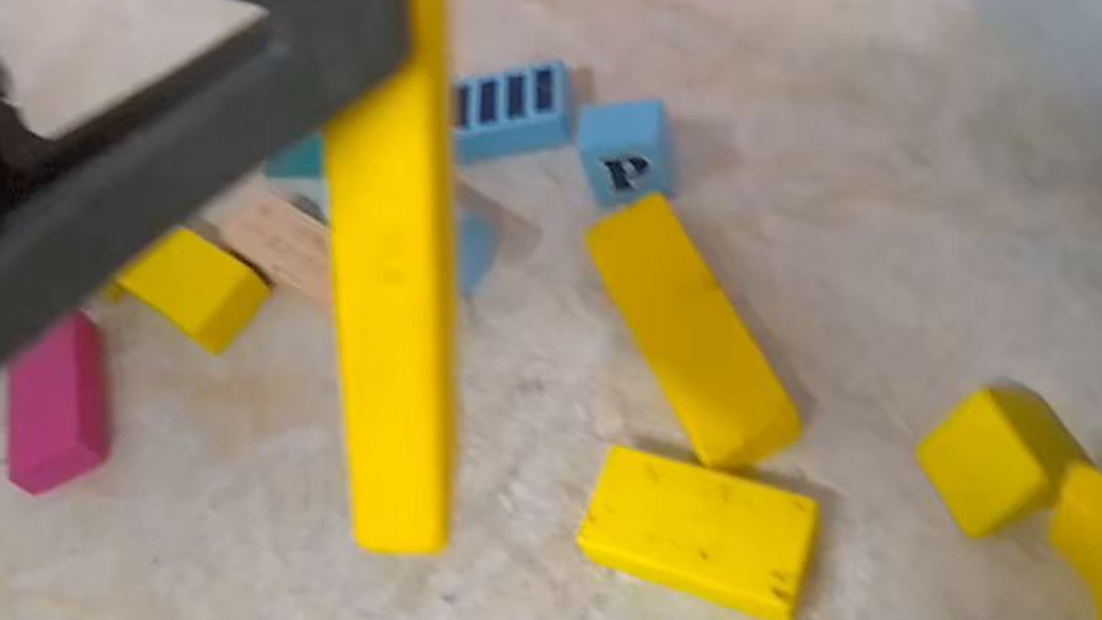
If a sonar at the camera pinged, whose echo would come back first, the yellow block at (726, 390) or the yellow bar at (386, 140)?
[a] the yellow block
[b] the yellow bar
Answer: b
If the yellow bar is dragged toward the yellow brick at (696, 530), which side of the yellow bar trails, right or left?
[a] left
[b] right
Answer: a
Which way would a fan aimed from the yellow bar at the yellow brick at (696, 530) push the air, left or right as seen by the camera?
[a] left
[b] right
Answer: b
Suppose the lens is sharp at the distance of the yellow block at (726, 390). Is the yellow bar blurry from being in front of the focus or behind the focus?
[a] behind the focus
[b] in front of the focus
Answer: b
